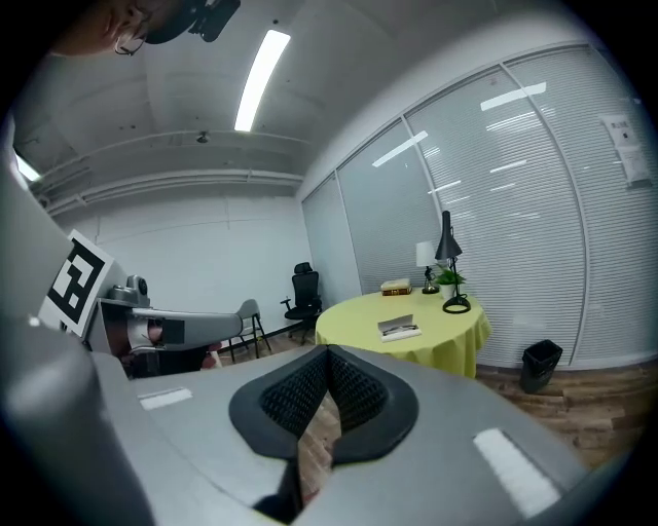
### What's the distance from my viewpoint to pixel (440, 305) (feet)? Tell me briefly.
About 2.5 feet.

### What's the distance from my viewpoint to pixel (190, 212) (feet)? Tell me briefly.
About 6.6 feet.

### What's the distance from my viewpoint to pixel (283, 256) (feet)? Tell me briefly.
About 9.0 feet.

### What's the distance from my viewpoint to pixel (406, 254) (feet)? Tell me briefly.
About 4.7 feet.

